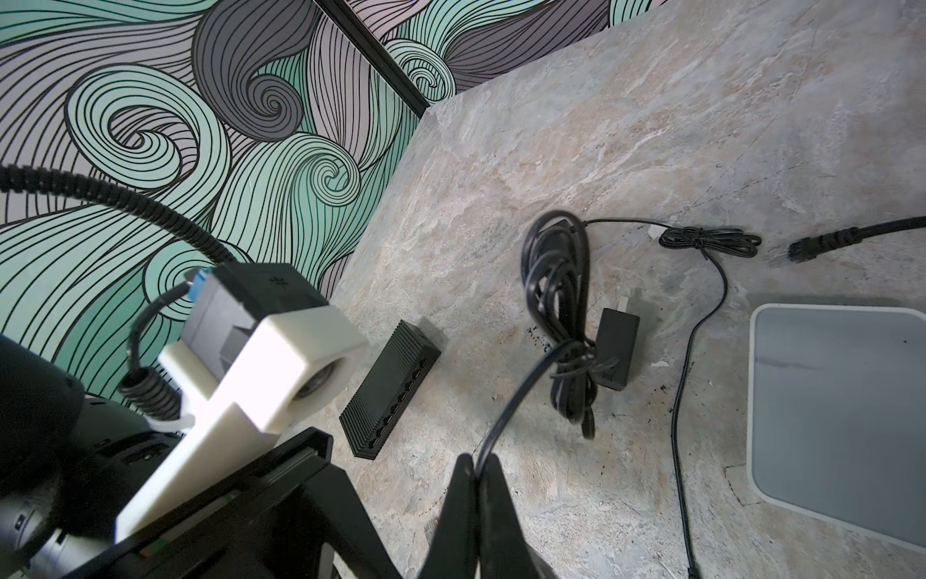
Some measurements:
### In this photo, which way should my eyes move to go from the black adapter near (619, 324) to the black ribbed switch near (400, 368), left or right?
Left.

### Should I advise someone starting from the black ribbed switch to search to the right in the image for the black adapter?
Yes.

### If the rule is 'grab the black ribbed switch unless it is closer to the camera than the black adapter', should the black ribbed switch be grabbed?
Yes.

